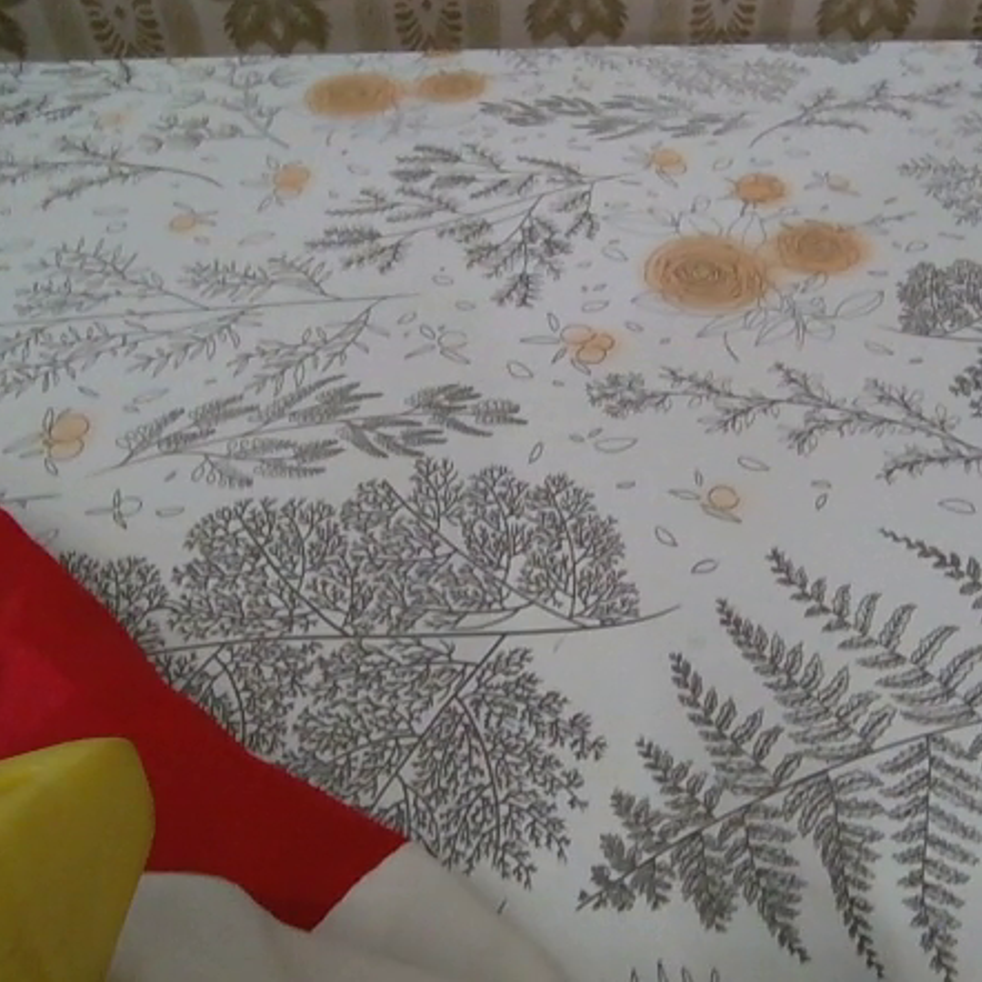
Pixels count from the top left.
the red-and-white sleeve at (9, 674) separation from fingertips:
12 cm
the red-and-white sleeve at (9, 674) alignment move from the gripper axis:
left by 10 cm and down by 3 cm
